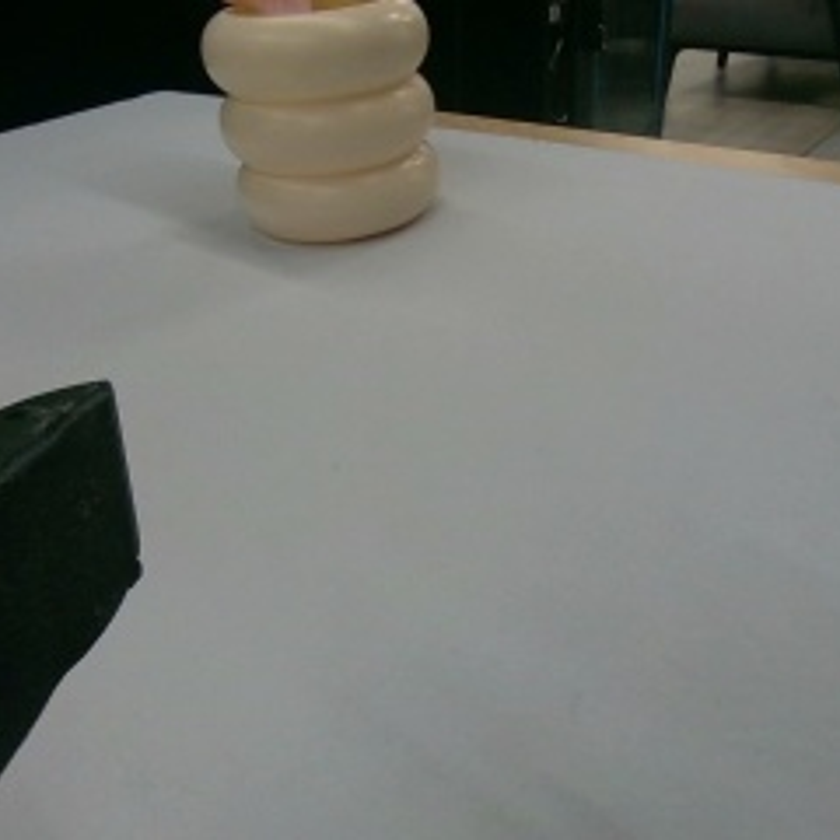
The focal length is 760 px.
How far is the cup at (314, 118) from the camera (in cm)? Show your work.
Physical size ≈ 9.8 cm
Edge pixels: (220, 125), (433, 111)
Size in pixels = √((433 − 220)² + (125 − 111)²) = 213 px
Distance from the camera = focal length × physical size ÷ size in pixels = 760 × 9.8 ÷ 213 = 35.0 cm
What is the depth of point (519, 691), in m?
0.160
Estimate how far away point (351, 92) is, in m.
0.328
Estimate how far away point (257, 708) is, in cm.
16.1
